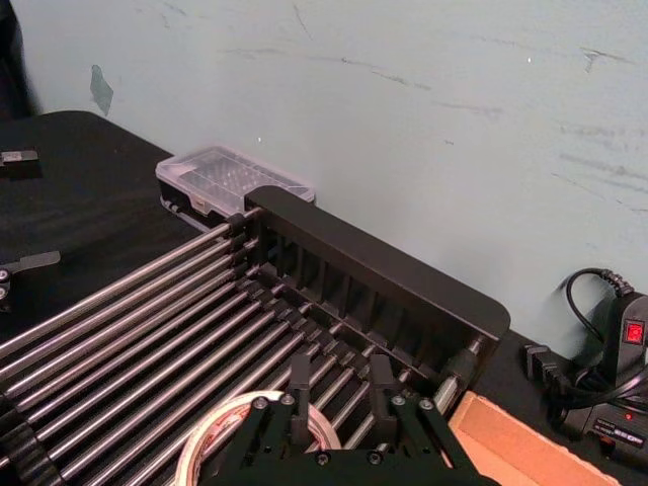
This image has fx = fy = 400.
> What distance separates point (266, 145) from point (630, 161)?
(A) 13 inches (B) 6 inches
A
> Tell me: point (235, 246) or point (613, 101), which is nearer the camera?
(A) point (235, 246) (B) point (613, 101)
B
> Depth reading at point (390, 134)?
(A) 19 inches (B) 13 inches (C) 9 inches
B
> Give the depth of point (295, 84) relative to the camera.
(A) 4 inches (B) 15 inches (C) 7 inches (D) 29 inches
B
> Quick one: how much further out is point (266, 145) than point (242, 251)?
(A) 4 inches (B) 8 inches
A
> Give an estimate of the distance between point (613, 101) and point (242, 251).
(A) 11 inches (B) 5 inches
A
